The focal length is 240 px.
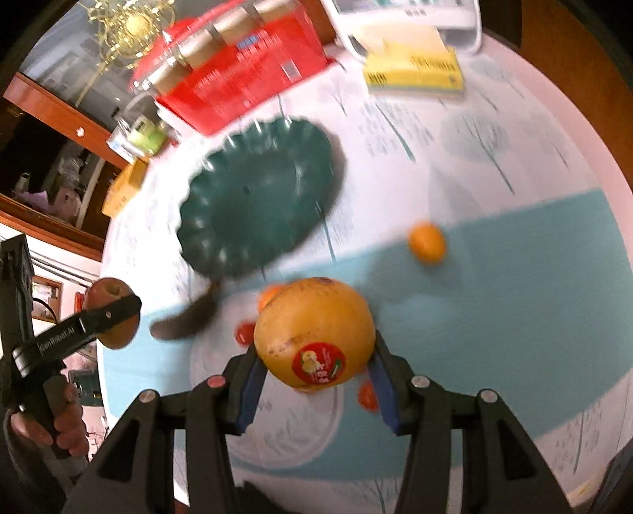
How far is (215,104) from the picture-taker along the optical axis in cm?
31.8

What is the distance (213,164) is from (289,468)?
0.422 metres

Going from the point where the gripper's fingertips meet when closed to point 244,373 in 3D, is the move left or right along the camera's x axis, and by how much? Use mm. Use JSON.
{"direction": "left", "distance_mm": 28}

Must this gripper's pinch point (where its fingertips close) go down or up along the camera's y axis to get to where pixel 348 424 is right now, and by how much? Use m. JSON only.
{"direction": "down", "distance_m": 0.104}

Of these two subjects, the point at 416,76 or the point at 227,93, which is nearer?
the point at 416,76

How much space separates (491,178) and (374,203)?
13.5cm

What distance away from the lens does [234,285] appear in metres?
0.274

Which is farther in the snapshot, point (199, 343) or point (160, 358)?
point (160, 358)

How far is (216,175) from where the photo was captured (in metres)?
0.326

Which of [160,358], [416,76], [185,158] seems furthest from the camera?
[185,158]

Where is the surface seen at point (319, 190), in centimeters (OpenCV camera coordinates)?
(0.3, -8.3, 23.8)

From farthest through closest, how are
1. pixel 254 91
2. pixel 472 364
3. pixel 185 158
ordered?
pixel 185 158 → pixel 254 91 → pixel 472 364

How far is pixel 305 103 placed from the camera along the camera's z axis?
31.6cm

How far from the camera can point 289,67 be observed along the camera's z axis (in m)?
0.298

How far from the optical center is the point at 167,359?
294 millimetres

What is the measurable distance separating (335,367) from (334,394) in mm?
142

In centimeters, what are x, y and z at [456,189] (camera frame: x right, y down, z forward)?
(14.0, -8.3, 20.4)

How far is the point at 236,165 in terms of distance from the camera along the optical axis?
0.320 meters

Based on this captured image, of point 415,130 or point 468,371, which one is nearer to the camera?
point 468,371

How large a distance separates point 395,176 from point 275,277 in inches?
6.54

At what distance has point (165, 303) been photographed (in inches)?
12.61

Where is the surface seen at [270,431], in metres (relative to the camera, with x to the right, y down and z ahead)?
(-0.051, 0.171, 0.214)

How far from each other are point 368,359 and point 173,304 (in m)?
0.319

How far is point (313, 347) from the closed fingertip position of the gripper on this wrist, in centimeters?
4.7

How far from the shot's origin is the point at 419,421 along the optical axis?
0.055 metres

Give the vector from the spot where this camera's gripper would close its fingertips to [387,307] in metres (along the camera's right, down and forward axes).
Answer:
(0.061, -0.005, 0.076)

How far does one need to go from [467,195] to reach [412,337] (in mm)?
148
